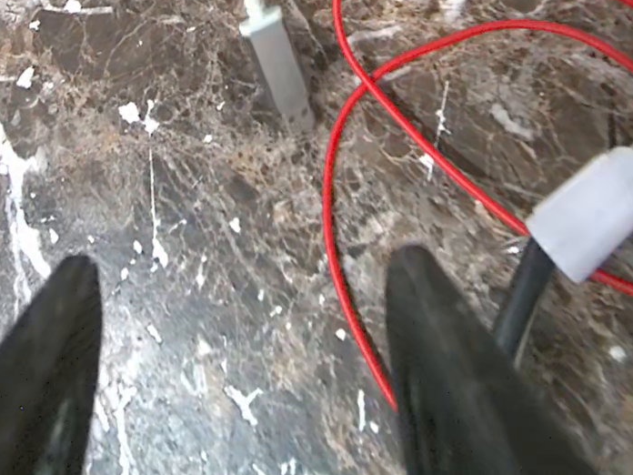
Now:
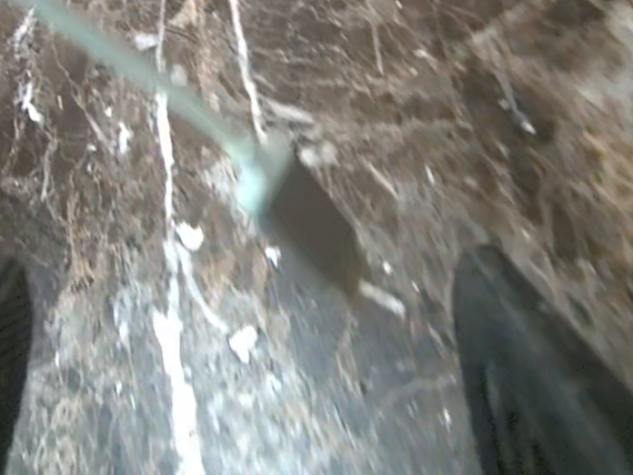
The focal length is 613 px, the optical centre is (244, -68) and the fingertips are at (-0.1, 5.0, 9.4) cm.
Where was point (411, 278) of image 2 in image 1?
out of view
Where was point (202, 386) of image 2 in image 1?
[11, 120]
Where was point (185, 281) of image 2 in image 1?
out of view
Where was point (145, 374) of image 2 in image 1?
out of view
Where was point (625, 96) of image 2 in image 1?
out of view
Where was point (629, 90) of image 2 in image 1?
out of view
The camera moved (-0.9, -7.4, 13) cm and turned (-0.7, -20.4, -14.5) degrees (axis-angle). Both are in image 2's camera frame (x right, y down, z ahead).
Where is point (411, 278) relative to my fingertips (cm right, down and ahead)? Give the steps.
Same point in image 1: out of view, so can't triangulate
Depth ~ 17.9 cm
Right of the camera ~ 4.9 cm
Down from the camera ~ 9.5 cm
From the fingertips = (right, down, depth) - fingertips = (4.9, 9.5, 17.9) - (-0.1, 5.0, 9.4) = (5.0, 4.5, 8.5) cm
Between the fingers? no
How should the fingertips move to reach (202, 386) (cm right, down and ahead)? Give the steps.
Same point in image 1: (11, 120)
Lens distortion: small
Without the rotation = (11, 120) rotated by (0.7, 20.4, 14.5) degrees = (203, 65)
Shift in y = 65 - 386 = -321 px
Pixels from centre = 65 - (-68) = 133 px
Depth = (focal length * move down - pixels from centre * move ahead) / shift = (613 * (-7.4) - 133 * 13) / (-321) = (-4536.2 - 1729) / (-321) = -6265.2 / (-321) = 19.5 cm
Right of the camera ~ -1.4 cm
Down from the camera ~ 13.5 cm
From the fingertips = (right, down, depth) - fingertips = (-1.4, 13.5, 19.5) - (-0.1, 5.0, 9.4) = (-1.3, 8.5, 10.1) cm
Between the fingers? no
